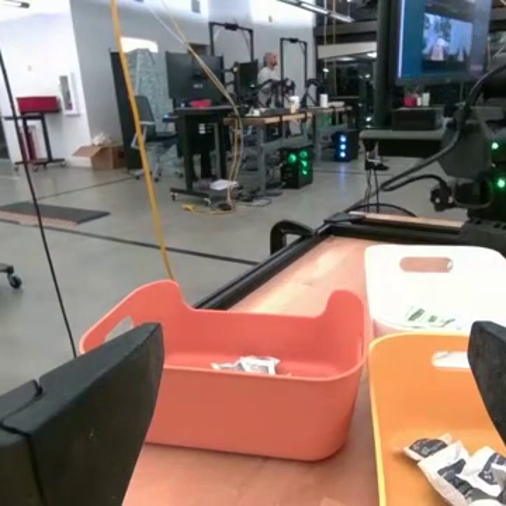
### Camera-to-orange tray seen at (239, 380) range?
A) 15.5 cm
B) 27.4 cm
B)

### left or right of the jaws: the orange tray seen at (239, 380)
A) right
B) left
B)

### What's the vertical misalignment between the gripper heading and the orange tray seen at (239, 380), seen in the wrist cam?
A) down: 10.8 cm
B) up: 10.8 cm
A)

